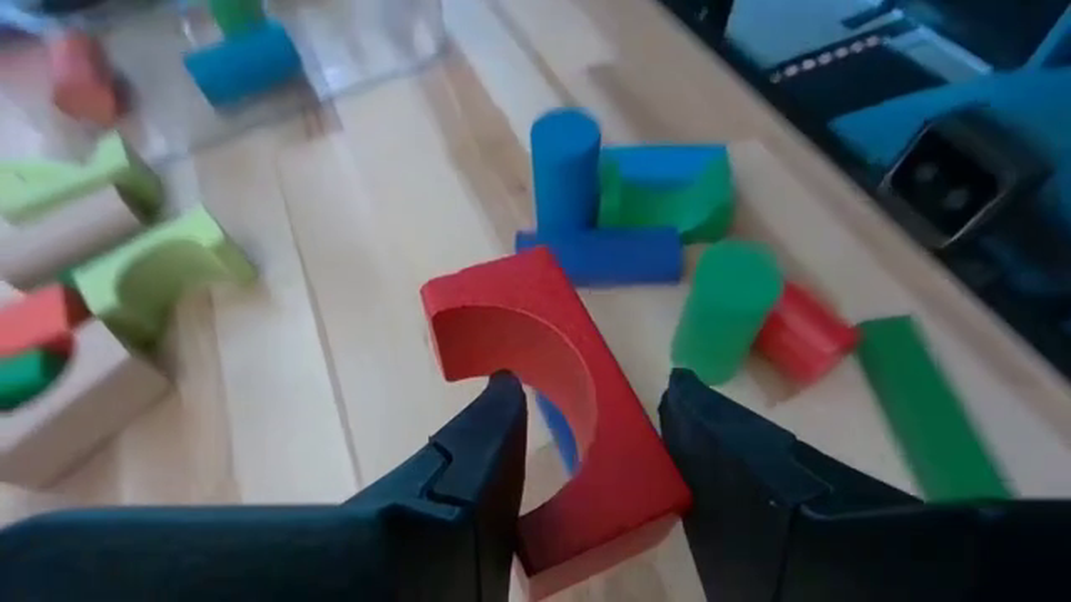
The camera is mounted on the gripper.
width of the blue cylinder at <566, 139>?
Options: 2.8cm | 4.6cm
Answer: 2.8cm
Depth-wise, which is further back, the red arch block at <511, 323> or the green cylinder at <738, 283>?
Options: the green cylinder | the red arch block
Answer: the green cylinder
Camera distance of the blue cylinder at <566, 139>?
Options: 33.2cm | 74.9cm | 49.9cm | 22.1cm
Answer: 22.1cm
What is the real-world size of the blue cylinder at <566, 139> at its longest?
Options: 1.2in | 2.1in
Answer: 2.1in
